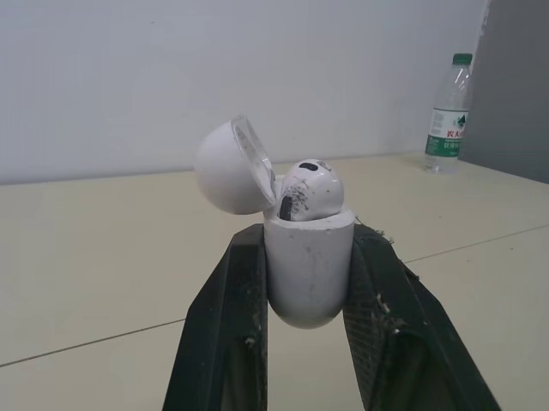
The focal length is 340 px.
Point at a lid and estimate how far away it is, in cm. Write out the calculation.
Position in the image: (233, 169)
Edge pixels: (213, 131), (254, 212)
Apparent size = √((254 - 213)² + (212 - 131)²) = 91 px
Actual size ≈ 1.9 cm
Distance = focal length · actual size / apparent size = 340 · 1.9 / 91 = 7.1 cm
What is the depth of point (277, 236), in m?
0.073
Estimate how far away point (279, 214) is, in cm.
7.4
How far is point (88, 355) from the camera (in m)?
0.237
